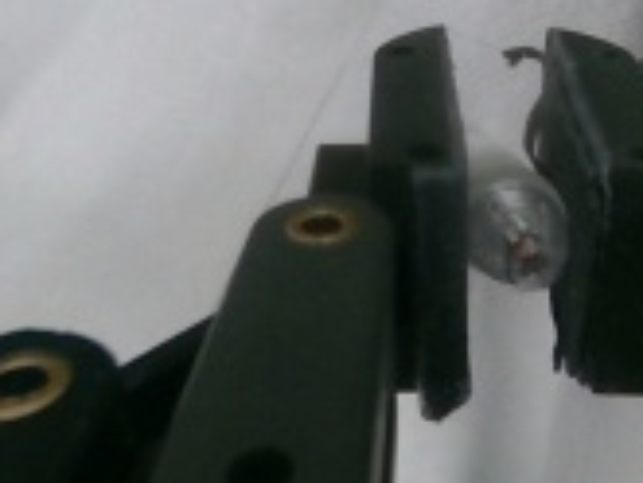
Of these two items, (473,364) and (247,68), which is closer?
(473,364)

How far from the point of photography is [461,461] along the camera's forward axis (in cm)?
18.8

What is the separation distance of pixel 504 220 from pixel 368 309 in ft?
0.107

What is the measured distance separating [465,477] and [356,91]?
11.0 cm

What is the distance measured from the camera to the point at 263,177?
0.732 ft

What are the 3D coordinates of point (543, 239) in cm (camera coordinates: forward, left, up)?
(9.7, -2.6, 0.0)

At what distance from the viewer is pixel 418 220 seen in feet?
0.293

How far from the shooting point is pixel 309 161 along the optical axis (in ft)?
0.740

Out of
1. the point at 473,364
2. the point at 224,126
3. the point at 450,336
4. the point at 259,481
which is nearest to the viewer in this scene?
the point at 259,481

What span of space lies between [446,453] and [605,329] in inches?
4.07

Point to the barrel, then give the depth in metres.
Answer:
(516, 231), 0.097 metres

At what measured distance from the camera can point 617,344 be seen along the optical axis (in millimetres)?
92

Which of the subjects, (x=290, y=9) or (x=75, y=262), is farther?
(x=290, y=9)

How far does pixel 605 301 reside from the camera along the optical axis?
3.55 inches

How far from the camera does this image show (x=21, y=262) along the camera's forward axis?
8.25 inches

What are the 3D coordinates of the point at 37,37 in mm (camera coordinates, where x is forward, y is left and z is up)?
(244, 78, 57)

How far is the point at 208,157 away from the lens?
0.739ft
